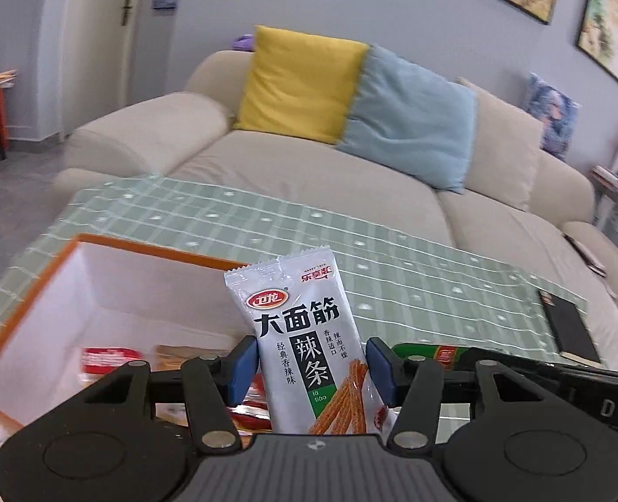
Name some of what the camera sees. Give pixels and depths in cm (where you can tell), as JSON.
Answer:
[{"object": "orange box", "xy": [30, 299]}, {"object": "silver spicy-strip packet", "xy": [303, 351], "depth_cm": 14.2}]

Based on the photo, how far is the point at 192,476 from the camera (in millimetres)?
48

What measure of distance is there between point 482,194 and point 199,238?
3.192 ft

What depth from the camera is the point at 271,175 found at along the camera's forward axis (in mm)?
751

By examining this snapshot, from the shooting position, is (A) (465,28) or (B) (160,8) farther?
(B) (160,8)

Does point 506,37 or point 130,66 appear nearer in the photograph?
point 506,37

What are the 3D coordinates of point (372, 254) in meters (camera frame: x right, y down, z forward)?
(0.115, 0.006, 0.587)

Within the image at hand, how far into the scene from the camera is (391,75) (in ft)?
3.019

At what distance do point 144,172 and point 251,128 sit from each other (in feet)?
1.584

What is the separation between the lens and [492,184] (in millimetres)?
1026

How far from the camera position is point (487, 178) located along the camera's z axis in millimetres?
1020

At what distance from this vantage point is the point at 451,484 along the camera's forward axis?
1.74 inches

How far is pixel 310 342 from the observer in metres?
0.144

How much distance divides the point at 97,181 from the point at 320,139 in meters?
0.700

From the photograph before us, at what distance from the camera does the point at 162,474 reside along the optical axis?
0.149 feet

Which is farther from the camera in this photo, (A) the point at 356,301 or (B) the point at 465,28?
(B) the point at 465,28

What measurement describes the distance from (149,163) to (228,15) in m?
0.934

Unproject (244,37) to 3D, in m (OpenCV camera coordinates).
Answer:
(-0.271, -0.888, 1.124)
